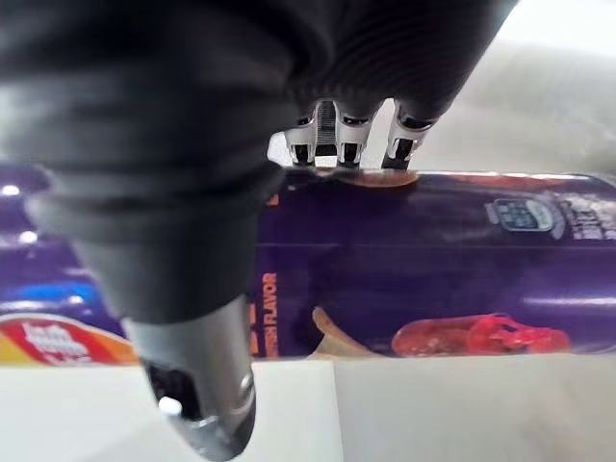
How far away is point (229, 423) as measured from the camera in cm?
7.5

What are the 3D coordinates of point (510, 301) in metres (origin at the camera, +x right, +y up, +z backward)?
(0.061, -0.017, -0.085)

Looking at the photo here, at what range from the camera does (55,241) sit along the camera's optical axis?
3.01 inches

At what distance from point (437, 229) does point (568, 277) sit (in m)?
0.041

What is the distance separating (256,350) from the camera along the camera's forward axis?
0.291 ft

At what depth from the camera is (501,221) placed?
3.42 inches

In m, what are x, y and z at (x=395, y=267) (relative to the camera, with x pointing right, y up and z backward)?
(0.027, -0.007, -0.082)

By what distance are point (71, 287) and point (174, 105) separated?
65mm

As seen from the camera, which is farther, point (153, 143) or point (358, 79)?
point (358, 79)

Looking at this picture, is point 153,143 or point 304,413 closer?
point 153,143

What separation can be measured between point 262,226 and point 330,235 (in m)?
0.019

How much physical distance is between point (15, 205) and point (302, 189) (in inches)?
3.03

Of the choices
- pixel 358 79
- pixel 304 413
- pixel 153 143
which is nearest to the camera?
pixel 153 143

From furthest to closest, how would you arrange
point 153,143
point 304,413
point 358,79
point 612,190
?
point 304,413 → point 612,190 → point 358,79 → point 153,143

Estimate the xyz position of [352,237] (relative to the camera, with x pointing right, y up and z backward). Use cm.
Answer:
(1.5, 0.1, -8.3)

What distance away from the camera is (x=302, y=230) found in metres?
0.083

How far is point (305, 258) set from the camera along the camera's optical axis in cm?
8.1

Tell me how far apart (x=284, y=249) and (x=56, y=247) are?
2.38 inches

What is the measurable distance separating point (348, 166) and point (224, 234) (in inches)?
3.72

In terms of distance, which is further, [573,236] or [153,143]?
[573,236]

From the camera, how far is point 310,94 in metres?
0.078

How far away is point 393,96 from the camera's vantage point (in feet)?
0.268

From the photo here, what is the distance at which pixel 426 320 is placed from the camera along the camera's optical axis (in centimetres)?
8.6
